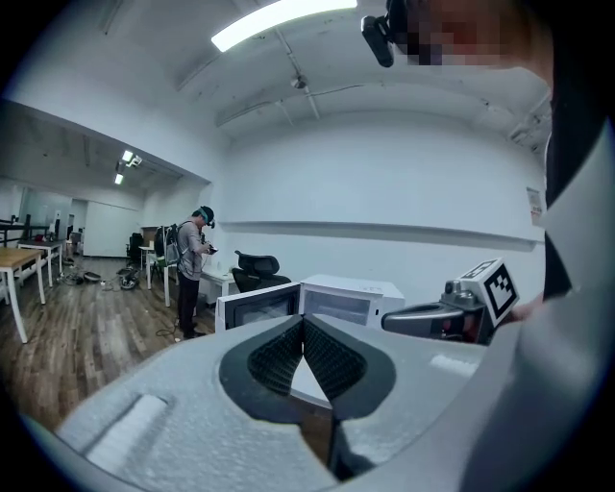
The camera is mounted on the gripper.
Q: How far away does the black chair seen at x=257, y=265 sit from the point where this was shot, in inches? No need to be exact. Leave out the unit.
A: 39
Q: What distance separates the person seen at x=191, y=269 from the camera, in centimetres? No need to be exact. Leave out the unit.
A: 130
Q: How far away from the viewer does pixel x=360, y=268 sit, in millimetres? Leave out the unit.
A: 1571
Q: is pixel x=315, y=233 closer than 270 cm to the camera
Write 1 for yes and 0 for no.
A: 1
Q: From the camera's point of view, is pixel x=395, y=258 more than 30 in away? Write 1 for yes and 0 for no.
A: 1
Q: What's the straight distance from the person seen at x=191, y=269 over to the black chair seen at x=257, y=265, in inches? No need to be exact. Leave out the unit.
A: 36
